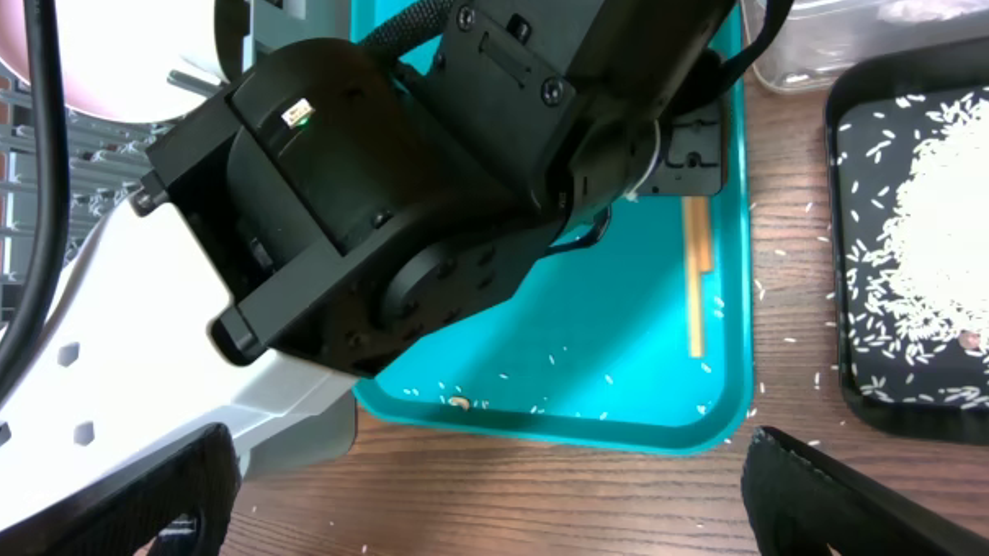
You're looking through the wrist camera. How would you move to aim straight at the black tray at (937, 71) (inches)? Tell me briefly. Answer: That's 9.0 in right and 1.9 in up.
From the tips of the fingers, how far is it to the teal tray at (574, 370) (inches)? Tell me briefly. Answer: 10.9 in from the fingertips.
In the approach direction, what's the distance between the fingertips and the black tray at (937, 71) (inches)? Tell me briefly. Answer: Approximately 8.4 in.
